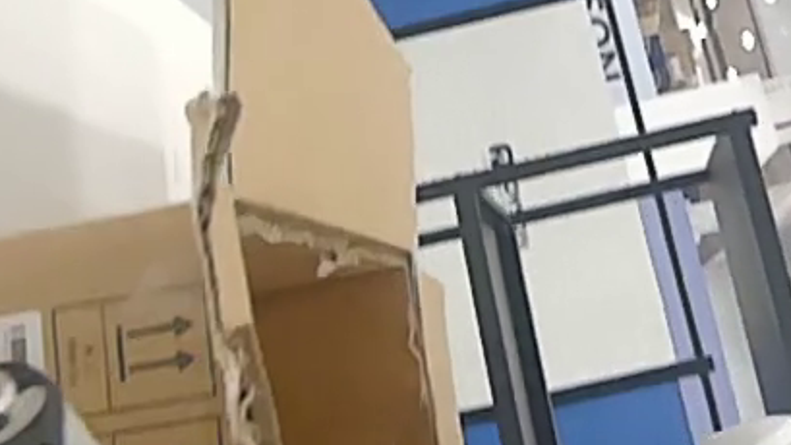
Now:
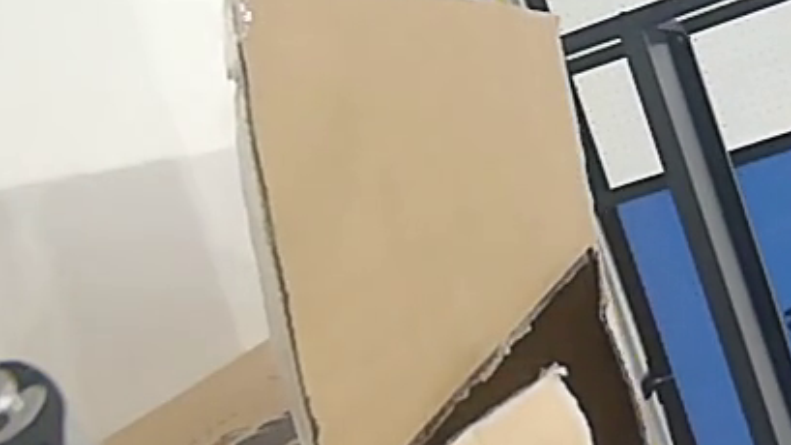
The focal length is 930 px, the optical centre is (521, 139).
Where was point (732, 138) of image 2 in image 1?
[550, 372]
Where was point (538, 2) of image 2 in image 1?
hidden
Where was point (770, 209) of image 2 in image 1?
out of view
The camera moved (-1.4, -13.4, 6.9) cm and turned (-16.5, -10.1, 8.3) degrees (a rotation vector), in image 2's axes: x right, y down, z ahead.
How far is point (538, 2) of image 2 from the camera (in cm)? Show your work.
Same point in image 1: hidden, so can't triangulate
Depth ≈ 327.8 cm
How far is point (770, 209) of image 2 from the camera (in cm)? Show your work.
Same point in image 1: out of view, so can't triangulate
Depth ≈ 311.5 cm
